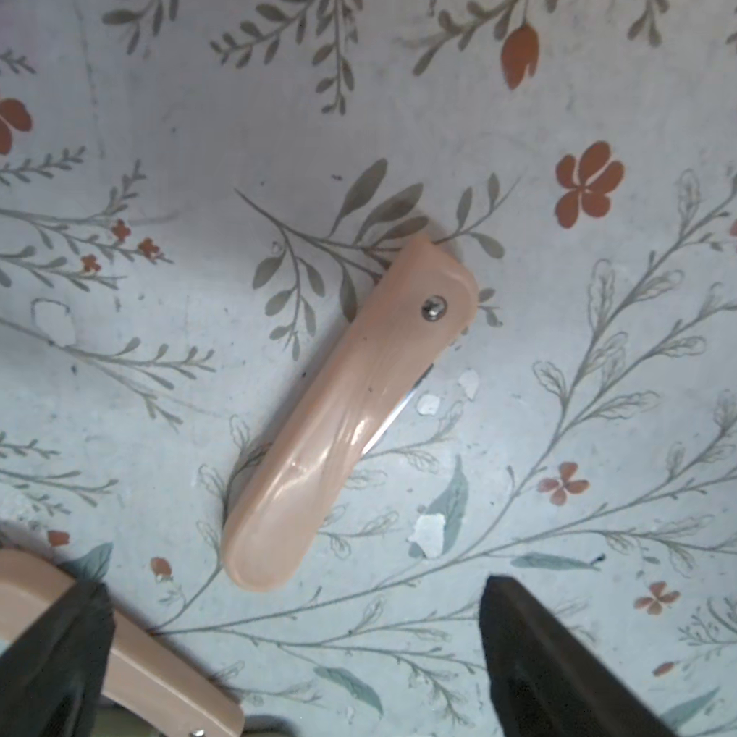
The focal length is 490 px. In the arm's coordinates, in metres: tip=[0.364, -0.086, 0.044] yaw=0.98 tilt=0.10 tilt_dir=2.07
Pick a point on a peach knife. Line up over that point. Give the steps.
Peach knife: at (345, 417)
Going straight down, the gripper lands at: (302, 491)
Error right in the image ≈ 0.010 m
Error up in the image ≈ 0.019 m
Image right, in the arm's axes = (cos(yaw), sin(yaw)) = (cos(0.98), sin(0.98)) = (0.557, 0.830)
Image up, in the arm's axes = (-sin(yaw), cos(yaw)) = (-0.830, 0.557)
Move = error right · image right + error up · image up = 0.010 · (0.557, 0.830) + 0.019 · (-0.830, 0.557) = (-0.010, 0.019) m
Target = tip + move = (0.364, -0.086) + (-0.010, 0.019) = (0.354, -0.067) m
Distance to move = √((-0.010)² + 0.019²) = 0.021 m
Lined up before the move (within 0.02 m)? 0.021 ≥ 0.02, so no
